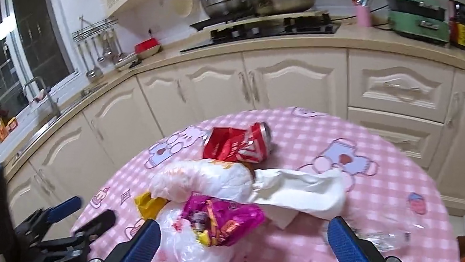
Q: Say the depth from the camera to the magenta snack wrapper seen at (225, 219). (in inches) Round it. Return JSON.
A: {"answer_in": 6}
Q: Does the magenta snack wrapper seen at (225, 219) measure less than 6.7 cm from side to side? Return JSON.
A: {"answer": true}
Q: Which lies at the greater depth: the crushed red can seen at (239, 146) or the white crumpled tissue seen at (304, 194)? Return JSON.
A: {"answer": "crushed red can"}
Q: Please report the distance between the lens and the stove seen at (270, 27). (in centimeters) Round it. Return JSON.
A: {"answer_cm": 87}
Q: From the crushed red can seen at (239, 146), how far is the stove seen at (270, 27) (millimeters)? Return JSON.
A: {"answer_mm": 862}
